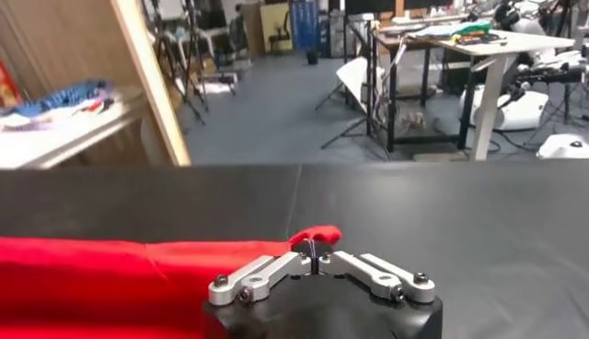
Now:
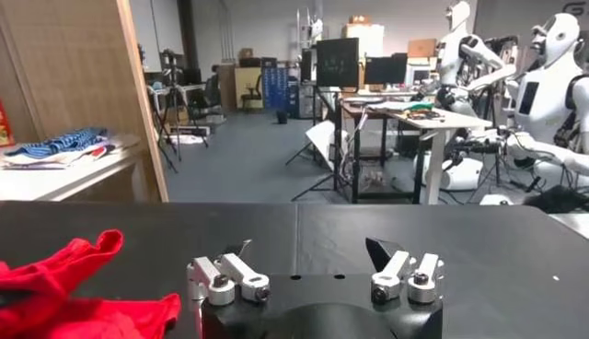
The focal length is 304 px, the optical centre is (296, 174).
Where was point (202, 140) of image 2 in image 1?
[229, 88]
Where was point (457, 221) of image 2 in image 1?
[532, 187]
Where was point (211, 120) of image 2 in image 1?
[238, 66]
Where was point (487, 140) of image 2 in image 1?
[565, 65]
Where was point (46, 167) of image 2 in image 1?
[39, 127]
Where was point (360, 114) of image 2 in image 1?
[397, 45]
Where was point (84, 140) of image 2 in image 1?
[78, 95]
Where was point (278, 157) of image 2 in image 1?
[308, 102]
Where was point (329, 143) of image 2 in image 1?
[362, 82]
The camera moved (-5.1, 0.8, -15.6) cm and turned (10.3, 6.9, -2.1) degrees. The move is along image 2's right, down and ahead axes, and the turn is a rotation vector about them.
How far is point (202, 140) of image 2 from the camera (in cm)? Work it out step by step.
In image 1: (229, 88)
Lens distortion: small
Without the rotation = (229, 88) rotated by (-10.3, -6.9, 2.1) degrees = (195, 140)
Parallax in x = 195 − 202 = -7 px, too small to triangulate
Depth by eye ≈ 469.0 cm
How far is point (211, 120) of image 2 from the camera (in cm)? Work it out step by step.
In image 1: (238, 66)
Lens distortion: small
Without the rotation = (238, 66) rotated by (-10.3, -6.9, 2.1) degrees = (206, 120)
Parallax in x = 206 − 211 = -5 px, too small to triangulate
Depth by eye ≈ 620.8 cm
